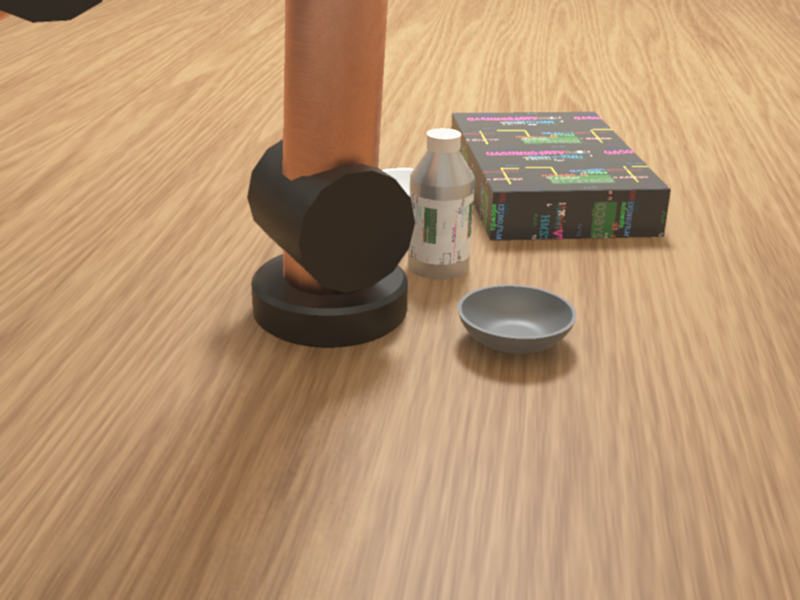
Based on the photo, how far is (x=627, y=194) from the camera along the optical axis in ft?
3.246

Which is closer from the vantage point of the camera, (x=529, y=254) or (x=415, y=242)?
(x=415, y=242)

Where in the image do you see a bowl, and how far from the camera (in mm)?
(516,318), 835 mm

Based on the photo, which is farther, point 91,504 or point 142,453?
point 142,453

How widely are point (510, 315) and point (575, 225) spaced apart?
0.660 feet

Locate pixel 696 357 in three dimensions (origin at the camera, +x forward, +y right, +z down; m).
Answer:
(0.794, 0.235, 0.046)

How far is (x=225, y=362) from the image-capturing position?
0.773 meters

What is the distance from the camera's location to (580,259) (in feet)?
3.152

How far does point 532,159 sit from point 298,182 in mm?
377

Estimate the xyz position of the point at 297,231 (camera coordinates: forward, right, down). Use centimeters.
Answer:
(74.7, -7.6, -5.1)

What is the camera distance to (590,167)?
3.428 feet

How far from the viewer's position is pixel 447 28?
6.326ft

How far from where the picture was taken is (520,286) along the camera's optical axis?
84.0 cm

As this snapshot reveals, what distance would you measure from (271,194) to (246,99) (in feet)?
2.299

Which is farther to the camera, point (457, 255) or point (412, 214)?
point (457, 255)

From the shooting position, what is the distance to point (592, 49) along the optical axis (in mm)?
1788

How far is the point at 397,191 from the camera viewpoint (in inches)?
30.28

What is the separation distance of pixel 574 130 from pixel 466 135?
0.130m
